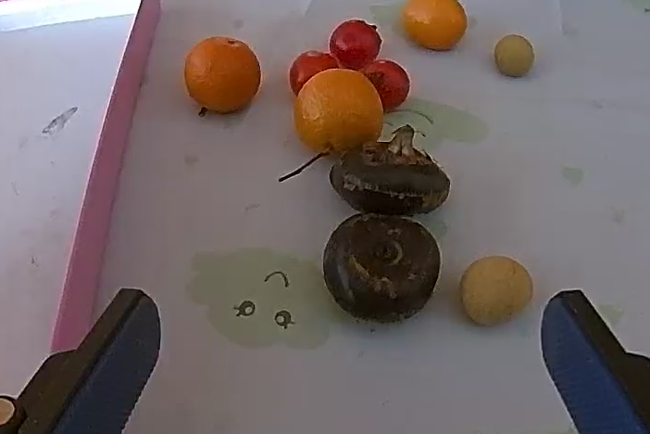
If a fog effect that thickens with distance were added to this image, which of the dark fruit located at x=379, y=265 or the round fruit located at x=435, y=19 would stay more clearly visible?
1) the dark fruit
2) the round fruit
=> 1
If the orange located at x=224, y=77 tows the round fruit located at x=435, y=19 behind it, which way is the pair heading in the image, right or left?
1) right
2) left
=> 2
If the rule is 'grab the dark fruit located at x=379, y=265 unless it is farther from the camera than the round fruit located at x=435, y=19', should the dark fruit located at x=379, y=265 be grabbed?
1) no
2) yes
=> 2
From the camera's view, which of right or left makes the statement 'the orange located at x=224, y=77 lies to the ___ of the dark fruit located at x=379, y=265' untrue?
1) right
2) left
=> 1
